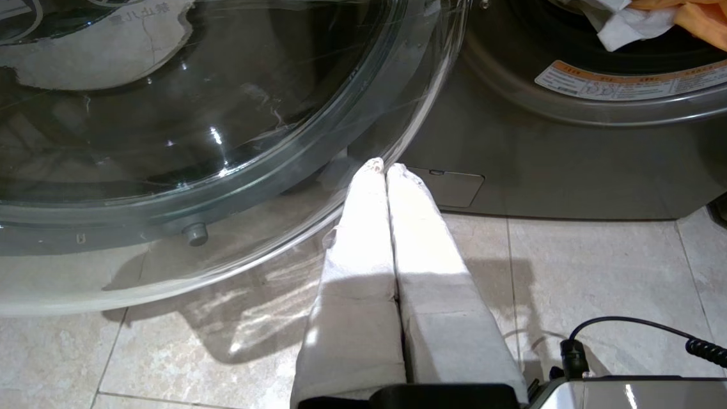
(1) I want to know how far the point at [265, 402] is from the point at [110, 354]. Use cm. A rough figure will do. Say it as you would aloud.
Solution: twenty-seven centimetres
(2) The point at [614, 163] — depth, in cm? A rough figure will do. Say it as you would aloud.
Solution: sixty-five centimetres
(3) What is the depth value of the point at [27, 353], in cm? A rough figure will do. Say it as you would aloud.
Solution: sixty-six centimetres
(4) Tell me the distance from the viewpoint to the point at [110, 354]. Use cm. A rough figure will do. Say it as you would aloud.
Solution: sixty-six centimetres
(5) The point at [52, 381] is how far from the camera, in cm? A rough figure will do. Say it as you would aloud.
Solution: sixty-four centimetres
(6) What's the straight distance from the point at [27, 353] over to the point at [149, 342], in cm? A rough figure will do. Say it as you would aloud.
Solution: twenty centimetres
(7) Measure the straight-line distance from the point at [552, 256] to the point at [614, 163]. Use cm. A rough figure will do. Say it as you would aloud.
Solution: twenty-one centimetres
